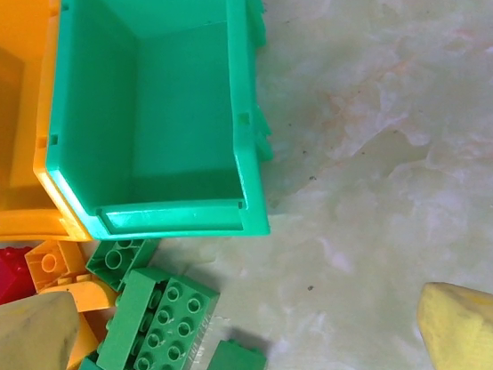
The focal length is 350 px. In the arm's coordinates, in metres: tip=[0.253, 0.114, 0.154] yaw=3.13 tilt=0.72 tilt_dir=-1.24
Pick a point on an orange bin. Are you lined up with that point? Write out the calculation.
Orange bin: at (4, 23)
Where the gripper would land if lowered straight down: (306, 272)
Error right in the picture ≈ -0.228 m
Error up in the picture ≈ 0.200 m
Picture right, in the arm's axes = (cos(yaw), sin(yaw)) = (cos(3.13), sin(3.13)) = (-1.000, 0.012)
Picture up, in the arm's axes = (-sin(yaw), cos(yaw)) = (-0.012, -1.000)
Move = error right · picture right + error up · picture up = -0.228 · (-1.000, 0.012) + 0.200 · (-0.012, -1.000) = (0.226, -0.203) m
New position = tip + move = (0.253, 0.114) + (0.226, -0.203) = (0.479, -0.089) m
Length of the move = √(0.226² + (-0.203)²) = 0.304 m
Lined up (within 0.02 m)? 0.304 ≥ 0.02, so no
